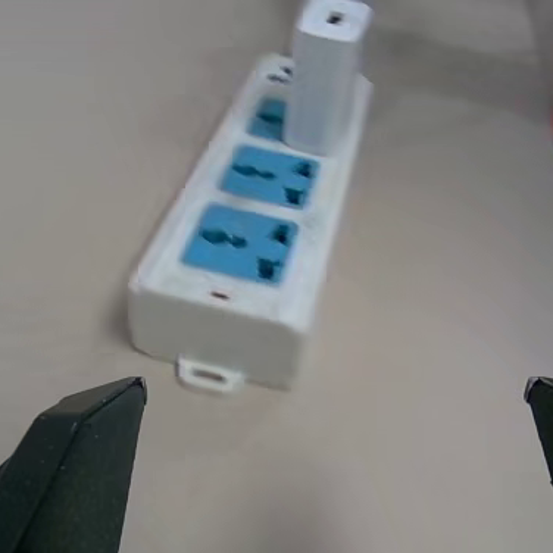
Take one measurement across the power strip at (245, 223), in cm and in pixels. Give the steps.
True size ≈ 5.4 cm
Endpoints: (173, 204), (331, 246)
Apparent size = √((331 − 173)² + (246 − 204)²) = 163 px
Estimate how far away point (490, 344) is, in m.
0.209
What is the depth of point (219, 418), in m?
0.179
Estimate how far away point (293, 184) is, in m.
0.207
